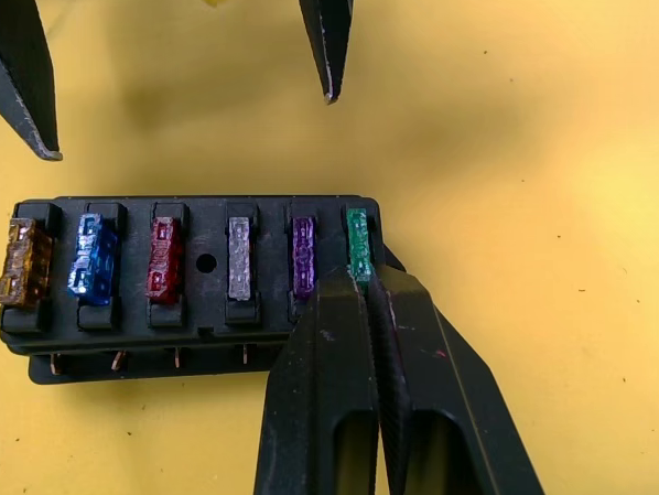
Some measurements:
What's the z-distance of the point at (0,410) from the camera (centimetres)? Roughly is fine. 11 cm
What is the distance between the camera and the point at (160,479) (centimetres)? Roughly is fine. 11 cm
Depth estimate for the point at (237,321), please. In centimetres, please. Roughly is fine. 9 cm
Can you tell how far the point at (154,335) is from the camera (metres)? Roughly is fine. 0.10 m
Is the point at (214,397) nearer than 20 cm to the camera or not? yes
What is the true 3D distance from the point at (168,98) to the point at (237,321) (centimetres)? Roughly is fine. 9 cm
